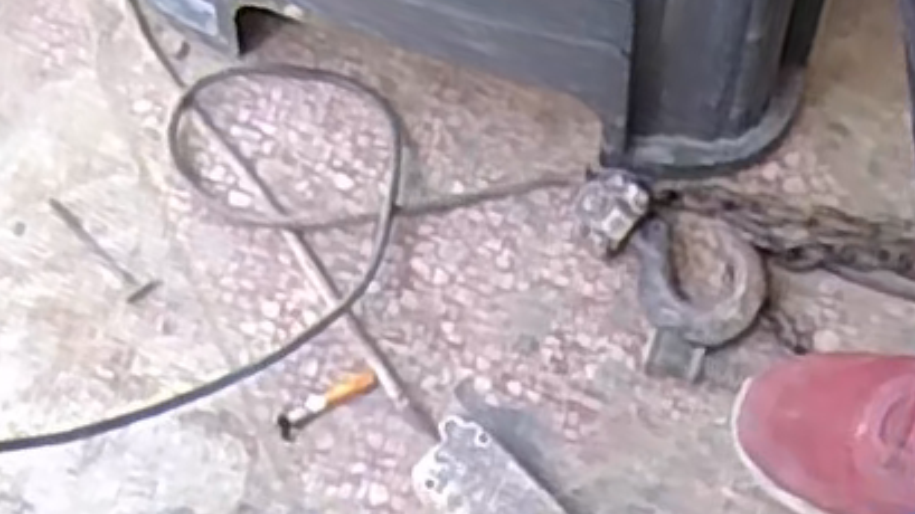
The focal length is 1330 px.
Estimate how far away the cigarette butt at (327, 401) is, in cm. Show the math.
Edge pixels: (278, 432), (375, 373)
Physical span ≈ 6.7 cm
Span in pixels = √((375 - 278)² + (432 - 373)²) = 114 px
Depth = focal length × physical span / span in pixels = 1330 × 6.7 / 114 = 78.2 cm
